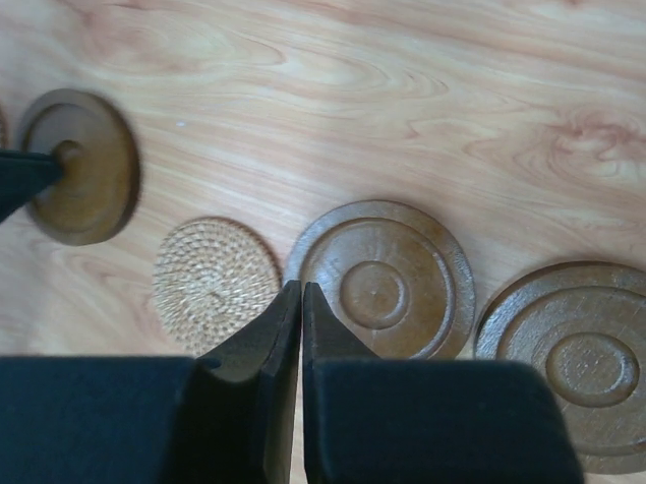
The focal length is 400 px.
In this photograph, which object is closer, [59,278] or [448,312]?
[448,312]

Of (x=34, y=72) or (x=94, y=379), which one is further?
(x=34, y=72)

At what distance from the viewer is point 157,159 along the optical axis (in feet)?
0.870

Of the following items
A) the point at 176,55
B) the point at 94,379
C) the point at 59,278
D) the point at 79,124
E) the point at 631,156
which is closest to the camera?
the point at 94,379

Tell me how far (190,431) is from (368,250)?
194 mm

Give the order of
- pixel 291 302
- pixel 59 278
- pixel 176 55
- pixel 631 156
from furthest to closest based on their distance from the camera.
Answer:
pixel 59 278, pixel 176 55, pixel 631 156, pixel 291 302

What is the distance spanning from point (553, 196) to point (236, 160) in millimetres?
180

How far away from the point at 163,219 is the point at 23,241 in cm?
14.2

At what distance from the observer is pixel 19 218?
0.313 meters

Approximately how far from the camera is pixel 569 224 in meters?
0.198

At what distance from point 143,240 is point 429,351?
20.5cm

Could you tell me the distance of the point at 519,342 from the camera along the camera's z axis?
0.206 m

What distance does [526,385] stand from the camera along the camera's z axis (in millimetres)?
32

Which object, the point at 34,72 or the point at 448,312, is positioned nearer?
the point at 448,312

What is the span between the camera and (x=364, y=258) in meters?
0.226

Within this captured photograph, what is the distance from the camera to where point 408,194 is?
220mm

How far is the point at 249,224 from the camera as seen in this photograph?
0.250m

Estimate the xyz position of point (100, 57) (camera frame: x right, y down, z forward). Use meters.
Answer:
(-0.153, -0.127, 0.266)

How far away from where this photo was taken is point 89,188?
0.277 m

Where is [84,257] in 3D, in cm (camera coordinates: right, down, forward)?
(-18.2, 1.2, 29.9)

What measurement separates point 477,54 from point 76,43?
263 millimetres

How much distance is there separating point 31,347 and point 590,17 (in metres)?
0.448

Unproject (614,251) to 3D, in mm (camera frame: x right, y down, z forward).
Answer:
(144, 5, 194)
